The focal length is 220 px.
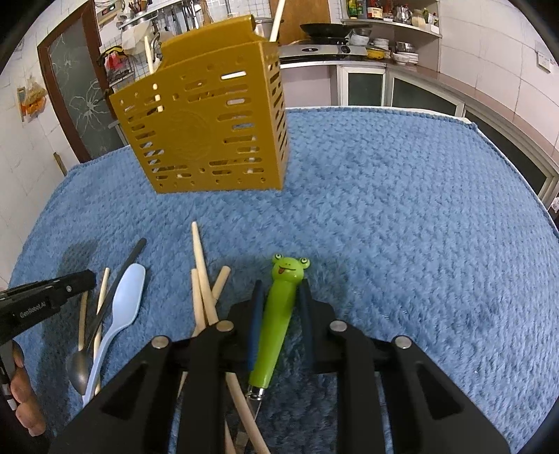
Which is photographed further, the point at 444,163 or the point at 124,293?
the point at 444,163

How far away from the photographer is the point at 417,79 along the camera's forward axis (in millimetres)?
680

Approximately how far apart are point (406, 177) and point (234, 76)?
18.2 centimetres

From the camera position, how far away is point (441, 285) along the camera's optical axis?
4.54 inches

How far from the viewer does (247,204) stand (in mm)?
185

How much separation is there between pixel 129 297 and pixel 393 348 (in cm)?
17.1

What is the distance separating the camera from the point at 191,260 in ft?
0.504

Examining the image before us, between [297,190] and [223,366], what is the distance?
155 mm

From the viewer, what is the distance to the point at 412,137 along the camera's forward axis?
0.241m

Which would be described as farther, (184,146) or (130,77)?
(130,77)

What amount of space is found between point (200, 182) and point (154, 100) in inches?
3.65

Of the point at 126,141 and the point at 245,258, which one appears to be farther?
the point at 126,141

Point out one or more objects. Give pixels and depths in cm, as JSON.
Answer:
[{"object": "gold utensil holder", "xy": [206, 129], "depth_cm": 15.3}, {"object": "green frog-handled knife", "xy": [280, 314], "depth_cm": 11.0}]

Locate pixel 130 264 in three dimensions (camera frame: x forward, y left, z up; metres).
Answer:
(0.154, 0.132, -0.031)

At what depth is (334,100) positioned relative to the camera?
101.1 cm

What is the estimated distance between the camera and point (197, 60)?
107mm

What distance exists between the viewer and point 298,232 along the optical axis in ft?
0.522

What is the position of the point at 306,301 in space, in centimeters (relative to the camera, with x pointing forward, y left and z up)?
(9.9, -1.3, -3.4)
